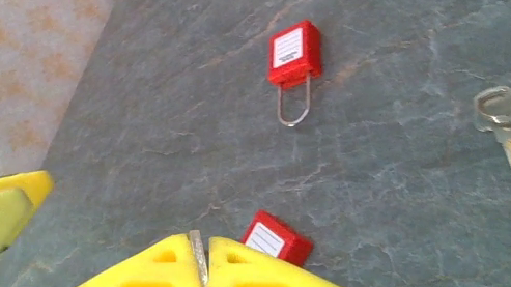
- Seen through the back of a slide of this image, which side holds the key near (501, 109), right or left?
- left
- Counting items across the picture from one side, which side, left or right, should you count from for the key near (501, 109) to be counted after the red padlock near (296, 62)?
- left
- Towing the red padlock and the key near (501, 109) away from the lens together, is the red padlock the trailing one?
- no
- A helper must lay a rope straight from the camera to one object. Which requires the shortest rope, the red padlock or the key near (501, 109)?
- the key
